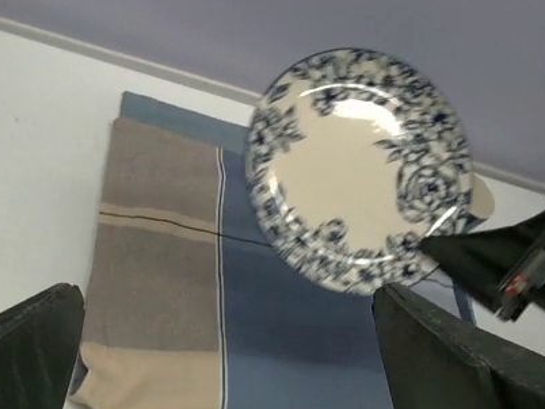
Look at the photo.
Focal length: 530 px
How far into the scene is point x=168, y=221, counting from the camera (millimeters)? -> 627 mm
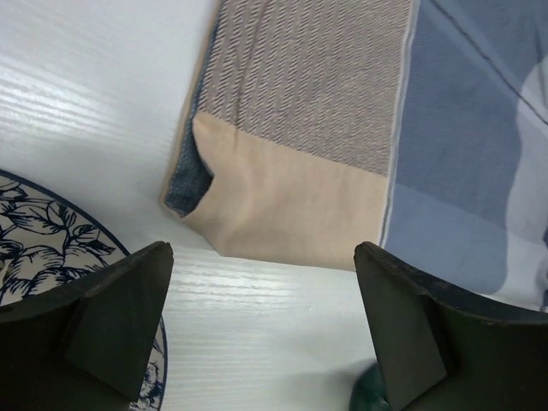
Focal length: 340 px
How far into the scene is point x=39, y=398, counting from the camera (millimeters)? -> 71 mm
